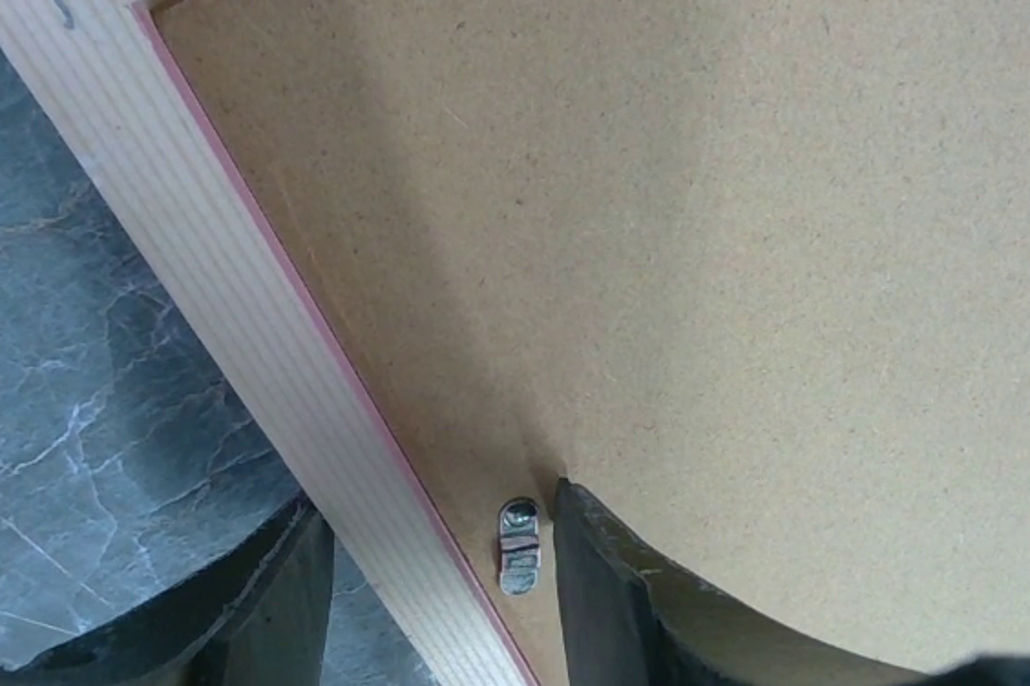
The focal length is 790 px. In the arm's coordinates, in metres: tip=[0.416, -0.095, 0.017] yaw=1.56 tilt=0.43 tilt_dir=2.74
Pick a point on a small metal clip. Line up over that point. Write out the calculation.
Small metal clip: at (521, 515)
Going straight down, the gripper lands at: (441, 484)
Gap right in the picture: about 0.016 m
Gap up in the picture: about -0.010 m
Picture right, in the arm's axes = (cos(yaw), sin(yaw)) = (cos(1.56), sin(1.56)) = (0.011, 1.000)
Picture up, in the arm's axes = (-sin(yaw), cos(yaw)) = (-1.000, 0.011)
Move = gap right * picture right + gap up * picture up = 0.016 * (0.011, 1.000) + (-0.010) * (-1.000, 0.011) = (0.010, 0.016) m
Target = tip + move = (0.416, -0.095) + (0.010, 0.016) = (0.426, -0.079) m
Length of the move = sqrt(0.010^2 + 0.016^2) = 0.019 m
Lined up to begin with (within 0.02 m)? 0.019 < 0.02, so yes
